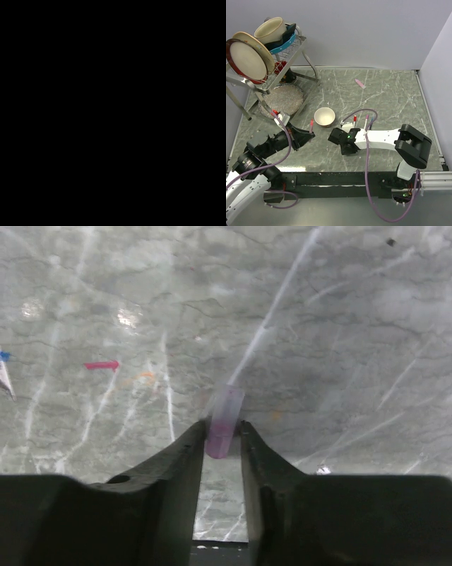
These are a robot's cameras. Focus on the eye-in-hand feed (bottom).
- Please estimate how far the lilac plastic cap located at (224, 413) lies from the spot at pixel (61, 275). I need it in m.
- Just about 0.095 meters.
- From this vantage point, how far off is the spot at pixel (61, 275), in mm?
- The spot at pixel (61, 275) sits about 113 millimeters away.
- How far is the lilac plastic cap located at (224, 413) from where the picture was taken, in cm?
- Roughly 14.5 centimeters from the viewpoint.
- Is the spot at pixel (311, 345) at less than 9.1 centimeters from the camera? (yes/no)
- No.
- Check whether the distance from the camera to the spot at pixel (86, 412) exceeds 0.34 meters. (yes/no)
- No.
